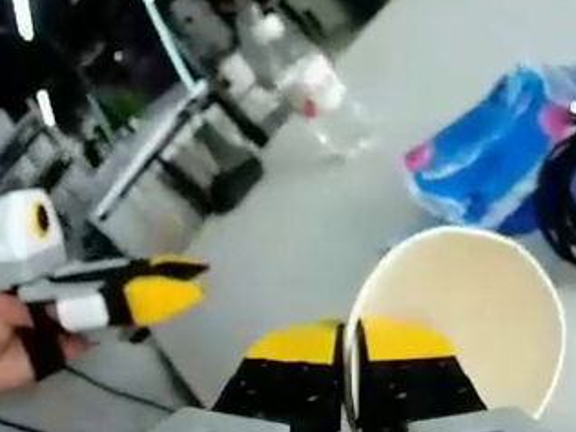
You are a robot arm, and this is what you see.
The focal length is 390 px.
<question>Does the camera see point (190, 325) from a shorter distance than point (400, 396)?</question>
<answer>Nope</answer>
<question>At what distance from the camera does point (252, 383) appear in inches? A rough figure will do. Write numbers in words.</question>
<answer>Three inches</answer>
<question>Determine the distance from point (268, 267) to point (243, 70). Give it in inches. A rough figure will do. Write numbers in words.</question>
<answer>Sixty-eight inches</answer>
<question>Which is at less depth: point (478, 423) or point (214, 232)?</question>
<answer>Point (478, 423)</answer>
<question>Estimate the true distance between point (190, 325) and point (400, 396). Give it in inches. A rough figure will do. Write numbers in words.</question>
<answer>Fifteen inches</answer>
<question>Can you tell how far point (243, 70) is from the camera in inches? A rough figure will do. Write numbers in words.</question>
<answer>Seventy-five inches</answer>
